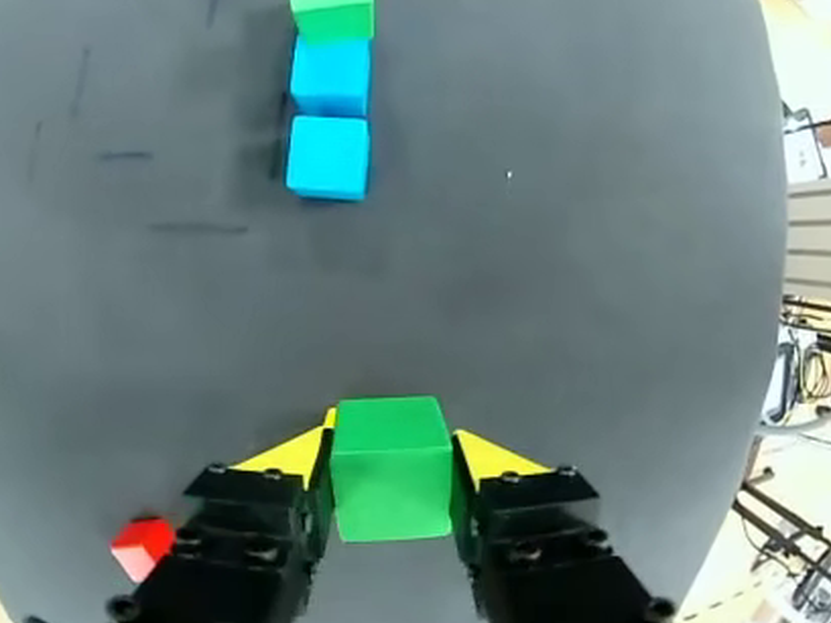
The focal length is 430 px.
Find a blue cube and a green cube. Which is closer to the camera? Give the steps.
Blue cube: at (328, 147), depth ≈ 16.2 cm
Green cube: at (393, 447), depth ≈ 9.8 cm
Compare the depths: 9.8 < 16.2
Closer: green cube
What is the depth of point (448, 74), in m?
0.191
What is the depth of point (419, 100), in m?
0.191
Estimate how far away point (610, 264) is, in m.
0.198
